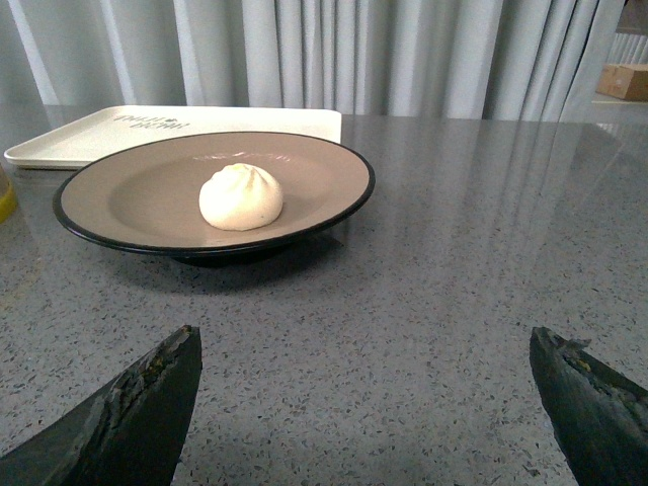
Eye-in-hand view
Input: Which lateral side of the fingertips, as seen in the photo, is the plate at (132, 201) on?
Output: left
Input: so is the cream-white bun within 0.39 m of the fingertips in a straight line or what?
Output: yep
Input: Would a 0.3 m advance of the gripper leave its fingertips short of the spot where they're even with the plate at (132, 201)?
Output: nope
